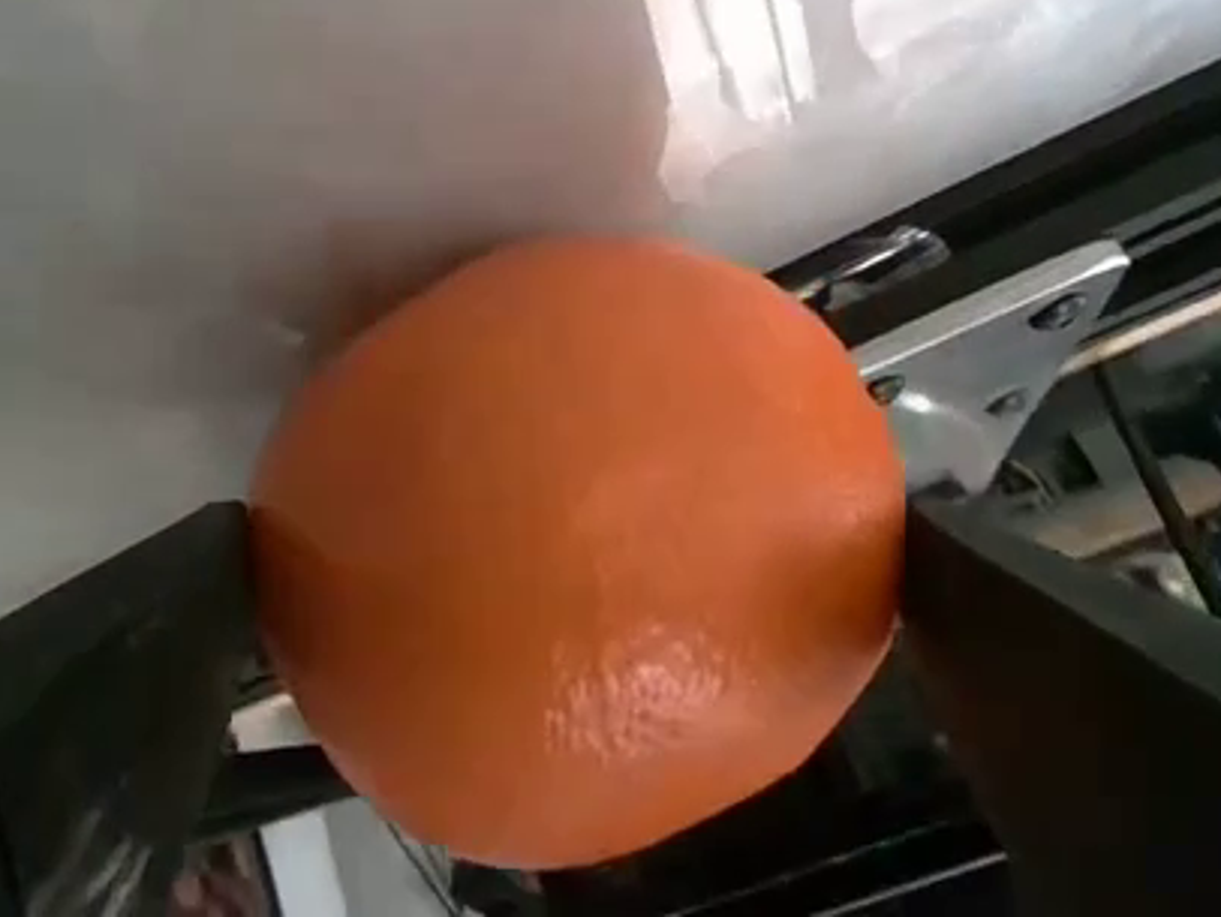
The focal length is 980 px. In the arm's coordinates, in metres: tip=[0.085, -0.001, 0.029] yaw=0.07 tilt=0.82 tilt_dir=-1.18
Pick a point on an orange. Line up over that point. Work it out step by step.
Orange: pixel (581, 542)
Going straight down, the gripper lands at: (459, 247)
Offset right in the picture: about -0.003 m
Offset up in the picture: about 0.021 m (measured parallel to the ground, though from here the point appears below the landing spot)
Picture right, in the arm's axes = (cos(yaw), sin(yaw)) = (cos(0.07), sin(0.07)) = (0.998, 0.070)
Picture up, in the arm's axes = (-sin(yaw), cos(yaw)) = (-0.070, 0.998)
Move = offset right * picture right + offset up * picture up = -0.003 * (0.998, 0.070) + 0.021 * (-0.070, 0.998) = (-0.004, 0.021) m
Target = tip + move = (0.085, -0.001) + (-0.004, 0.021) = (0.081, 0.020) m
Distance to move = sqrt((-0.004)^2 + 0.021^2) = 0.021 m
Lined up before moving (within 0.02 m)? 0.021 >= 0.02, so no
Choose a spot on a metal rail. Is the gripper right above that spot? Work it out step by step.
Metal rail: pixel (987, 362)
Going straight down, the gripper lands at: (459, 247)
Offset right in the picture: about 0.089 m
Offset up in the picture: about -0.046 m
Picture right, in the arm's axes = (cos(yaw), sin(yaw)) = (cos(0.07), sin(0.07)) = (0.998, 0.070)
Picture up, in the arm's axes = (-sin(yaw), cos(yaw)) = (-0.070, 0.998)
Move = offset right * picture right + offset up * picture up = 0.089 * (0.998, 0.070) + (-0.046) * (-0.070, 0.998) = (0.092, -0.040) m
Target = tip + move = (0.085, -0.001) + (0.092, -0.040) = (0.177, -0.041) m
Distance to move = sqrt(0.092^2 + (-0.040)^2) = 0.100 m
Lined up (within 0.02 m)? 0.100 >= 0.02, so no
